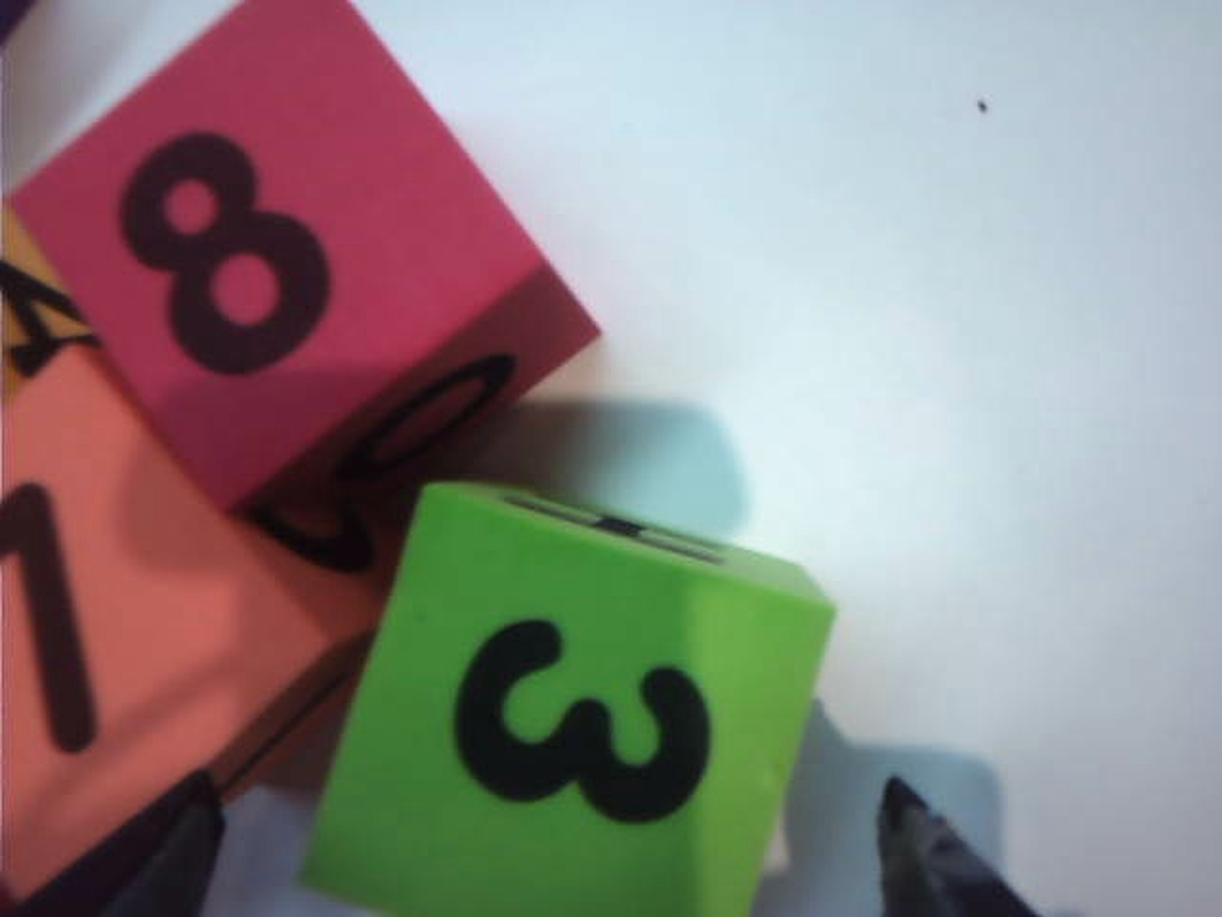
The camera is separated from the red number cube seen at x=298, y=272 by 10.4 centimeters.
